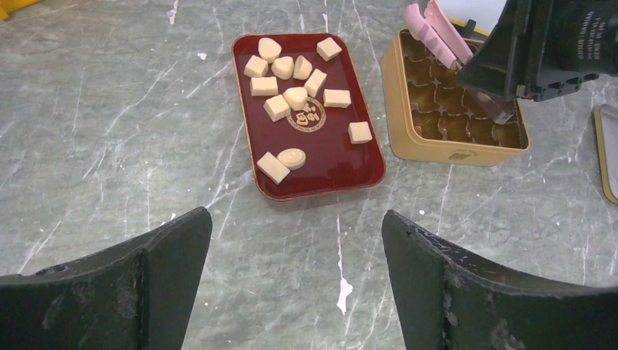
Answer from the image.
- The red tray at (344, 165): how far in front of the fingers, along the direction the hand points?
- 19.2 centimetres.
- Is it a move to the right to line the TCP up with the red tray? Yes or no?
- Yes.
